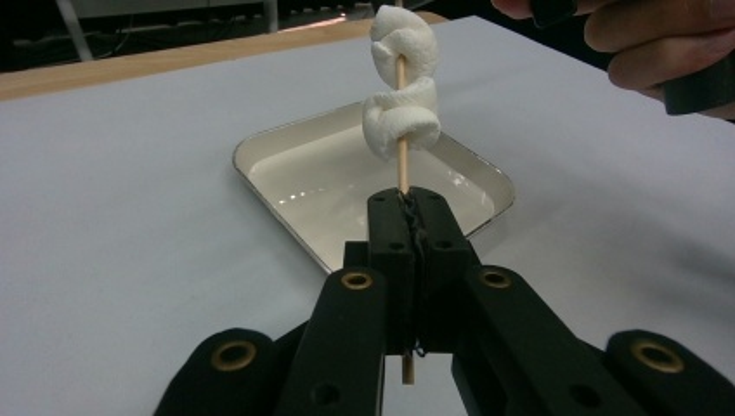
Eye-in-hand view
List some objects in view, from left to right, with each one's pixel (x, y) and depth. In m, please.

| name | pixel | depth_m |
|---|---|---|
| white metal tray | [318, 175] | 0.267 |
| white marshmallow | [396, 32] | 0.164 |

